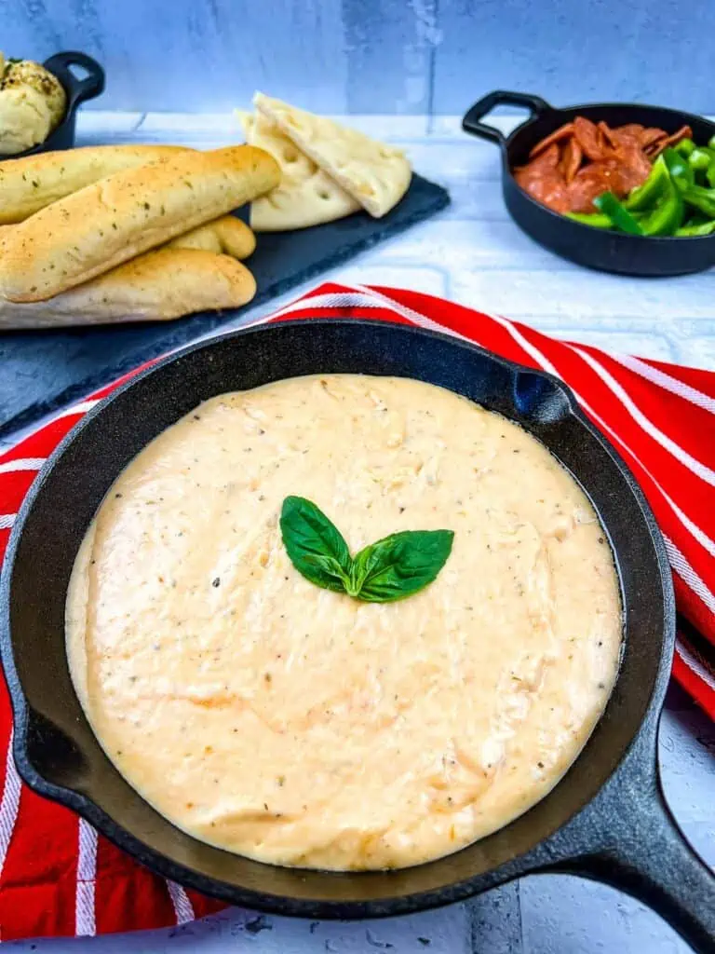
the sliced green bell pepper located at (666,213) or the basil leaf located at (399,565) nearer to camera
The basil leaf

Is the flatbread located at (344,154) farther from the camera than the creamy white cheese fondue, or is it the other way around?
The flatbread

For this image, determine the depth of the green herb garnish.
20in

